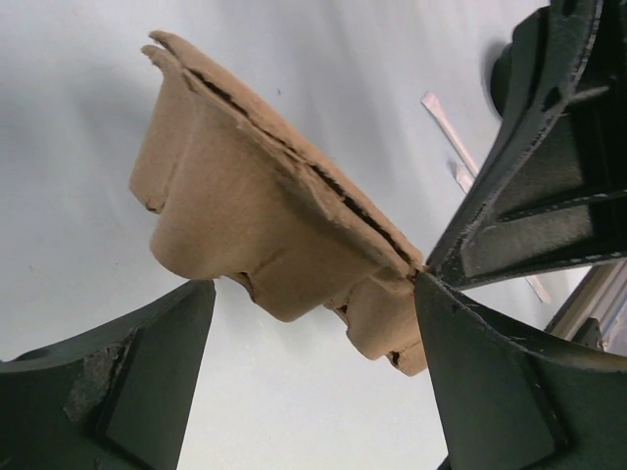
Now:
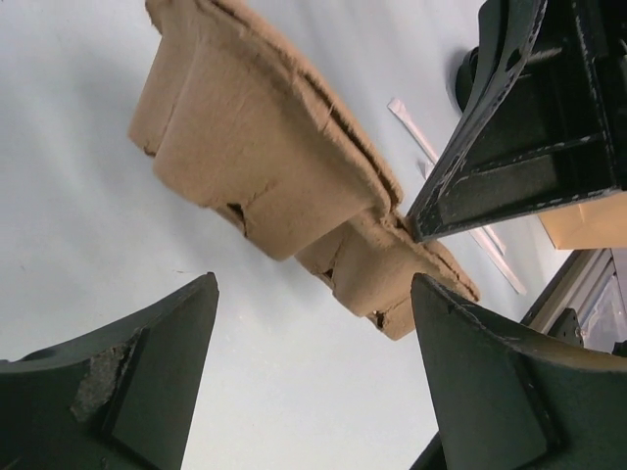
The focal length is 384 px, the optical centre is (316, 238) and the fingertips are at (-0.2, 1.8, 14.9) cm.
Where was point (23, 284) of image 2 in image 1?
[28, 286]
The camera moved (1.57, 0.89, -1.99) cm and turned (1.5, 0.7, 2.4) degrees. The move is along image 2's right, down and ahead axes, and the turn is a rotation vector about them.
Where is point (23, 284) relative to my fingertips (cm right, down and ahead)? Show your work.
Match in image 1: (28, 286)
Lens distortion: small
With the camera's turn undone = (28, 286) rotated by (-1.5, -0.7, -2.4) degrees = (22, 309)
Shift in y = 309 − 284 = 25 px
Pixels from centre = 309 − 238 = 71 px
Depth = (focal length × move down − pixels from centre × move ahead) / shift = (384 × 0.89 − 71 × (-1.99)) / 25 = (341.76 − (-141.29)) / 25 = 483.05 / 25 = 19.3 cm
Right of the camera ≈ -14.9 cm
Down from the camera ≈ 2.4 cm
Offset = (right, down, depth) − fingertips = (-14.9, 2.4, 19.3) − (-0.2, 1.8, 14.9) = (-14.7, 0.6, 4.4) cm
Between the fingers? no
